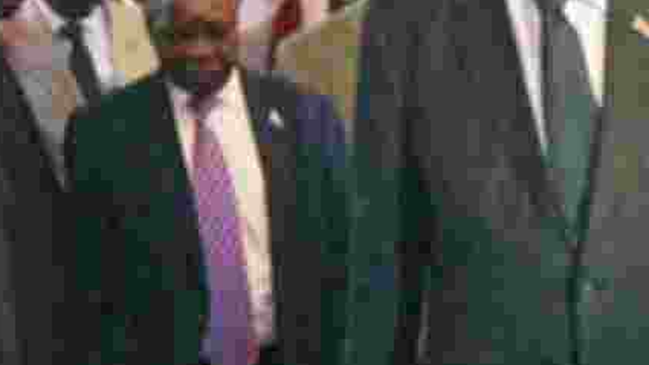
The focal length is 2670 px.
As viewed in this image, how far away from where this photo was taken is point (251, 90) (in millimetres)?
4552

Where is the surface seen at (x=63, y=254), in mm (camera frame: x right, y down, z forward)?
(-454, 125, 4646)

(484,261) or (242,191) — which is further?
(242,191)

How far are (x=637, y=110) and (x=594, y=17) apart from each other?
0.48 feet

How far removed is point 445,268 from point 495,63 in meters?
0.26

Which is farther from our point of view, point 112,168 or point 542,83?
point 112,168

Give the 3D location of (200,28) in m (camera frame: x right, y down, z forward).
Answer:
(-0.21, -0.26, 4.46)

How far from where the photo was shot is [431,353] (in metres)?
3.19

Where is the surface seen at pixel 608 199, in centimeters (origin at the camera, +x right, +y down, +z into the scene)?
(33, 2, 311)

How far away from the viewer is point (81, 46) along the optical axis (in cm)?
493

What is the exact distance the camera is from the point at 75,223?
4.56m

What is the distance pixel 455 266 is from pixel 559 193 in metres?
0.15

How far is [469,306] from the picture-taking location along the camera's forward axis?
3.14 meters

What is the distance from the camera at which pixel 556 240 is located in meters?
3.11

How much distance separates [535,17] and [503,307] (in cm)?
37

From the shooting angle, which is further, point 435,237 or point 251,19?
point 251,19

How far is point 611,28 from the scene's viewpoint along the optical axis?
318 cm

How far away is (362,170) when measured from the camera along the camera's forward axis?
326 cm

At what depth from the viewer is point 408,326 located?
10.6 feet

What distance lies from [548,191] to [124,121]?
1507 millimetres

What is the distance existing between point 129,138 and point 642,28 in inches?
59.1
